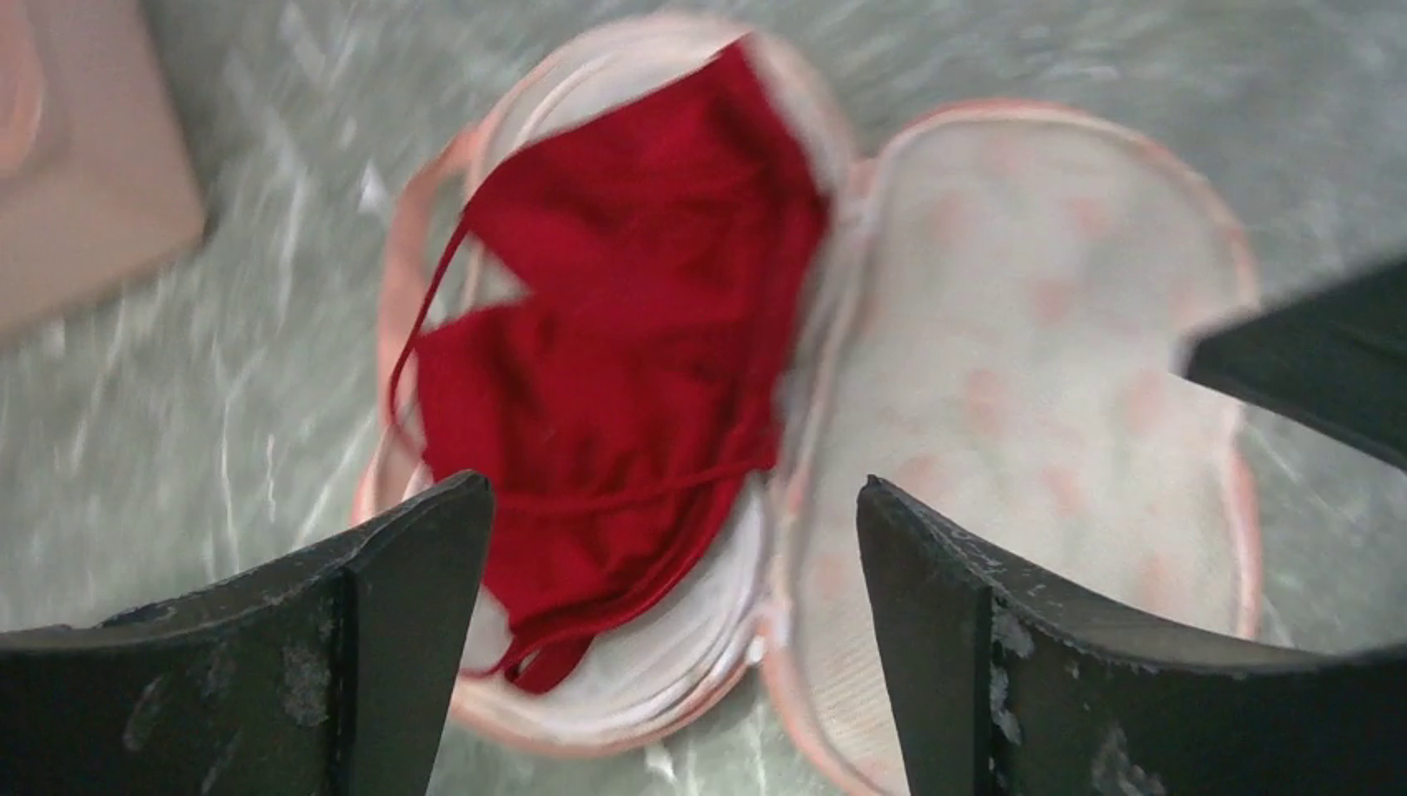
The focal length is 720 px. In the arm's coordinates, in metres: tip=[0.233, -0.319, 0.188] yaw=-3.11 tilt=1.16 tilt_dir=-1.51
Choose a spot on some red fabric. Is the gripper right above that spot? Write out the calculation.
Red fabric: pixel (598, 385)
Where the gripper would land: (710, 541)
Error right in the picture ~ -0.046 m
Error up in the picture ~ 0.061 m
Picture right, in the arm's axes = (cos(yaw), sin(yaw)) = (cos(-3.11), sin(-3.11)) = (-1.000, -0.032)
Picture up, in the arm's axes = (-sin(yaw), cos(yaw)) = (0.032, -1.000)
Move = error right * picture right + error up * picture up = -0.046 * (-1.000, -0.032) + 0.061 * (0.032, -1.000) = (0.048, -0.060) m
Goal = tip + move = (0.233, -0.319) + (0.048, -0.060) = (0.281, -0.379) m
Length of the move = sqrt(0.048**2 + (-0.060)**2) = 0.077 m
Lined up (within 0.02 m)? 0.077 >= 0.02, so no
